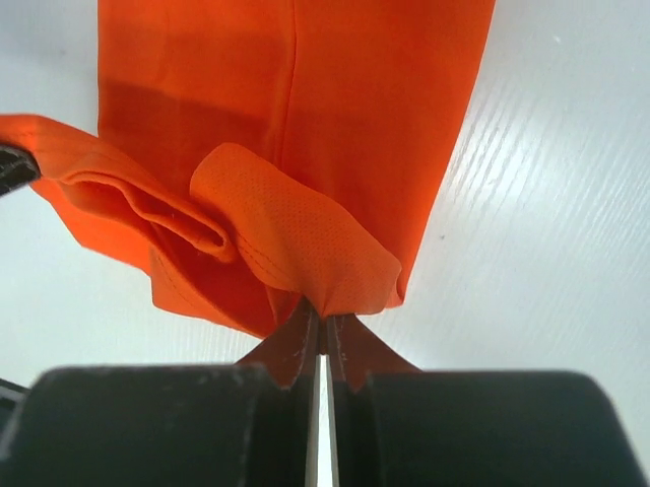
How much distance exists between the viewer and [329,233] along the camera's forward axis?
0.423 ft

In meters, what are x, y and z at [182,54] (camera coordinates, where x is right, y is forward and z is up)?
(-0.082, 0.223, 0.111)

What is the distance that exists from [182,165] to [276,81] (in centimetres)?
7.8

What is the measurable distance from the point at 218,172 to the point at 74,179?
2.71 inches

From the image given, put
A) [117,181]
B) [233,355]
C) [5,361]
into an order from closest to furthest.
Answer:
[117,181] < [233,355] < [5,361]

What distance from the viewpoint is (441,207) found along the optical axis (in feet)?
0.754

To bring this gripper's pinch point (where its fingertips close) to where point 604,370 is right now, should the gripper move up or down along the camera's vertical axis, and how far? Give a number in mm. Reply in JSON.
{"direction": "down", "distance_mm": 59}

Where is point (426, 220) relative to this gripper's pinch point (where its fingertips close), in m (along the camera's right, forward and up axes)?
(0.060, 0.082, 0.034)

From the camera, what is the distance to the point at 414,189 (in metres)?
0.223

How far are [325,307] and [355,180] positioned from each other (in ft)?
0.403

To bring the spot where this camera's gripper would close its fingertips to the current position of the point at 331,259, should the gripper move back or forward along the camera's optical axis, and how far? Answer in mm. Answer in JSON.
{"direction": "back", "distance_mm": 23}

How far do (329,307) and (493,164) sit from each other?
148 mm

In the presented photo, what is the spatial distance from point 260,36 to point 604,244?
221 mm

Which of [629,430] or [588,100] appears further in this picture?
[629,430]

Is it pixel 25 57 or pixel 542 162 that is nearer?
pixel 542 162

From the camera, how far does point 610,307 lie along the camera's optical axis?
9.13 inches

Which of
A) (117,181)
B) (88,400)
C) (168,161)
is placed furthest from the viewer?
(168,161)

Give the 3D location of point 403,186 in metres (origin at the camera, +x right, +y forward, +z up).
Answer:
(0.043, 0.222, 0.035)

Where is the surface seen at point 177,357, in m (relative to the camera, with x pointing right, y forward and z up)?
(-0.119, 0.315, -0.087)

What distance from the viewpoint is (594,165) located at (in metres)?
0.206

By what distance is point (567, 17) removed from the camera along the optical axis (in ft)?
0.604

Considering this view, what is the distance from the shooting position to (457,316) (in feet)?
0.832

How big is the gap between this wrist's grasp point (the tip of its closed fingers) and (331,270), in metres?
0.027

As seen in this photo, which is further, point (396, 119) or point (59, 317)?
point (59, 317)

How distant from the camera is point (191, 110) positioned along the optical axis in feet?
0.767

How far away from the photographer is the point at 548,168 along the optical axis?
21.1 centimetres

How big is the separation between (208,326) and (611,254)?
0.872 ft
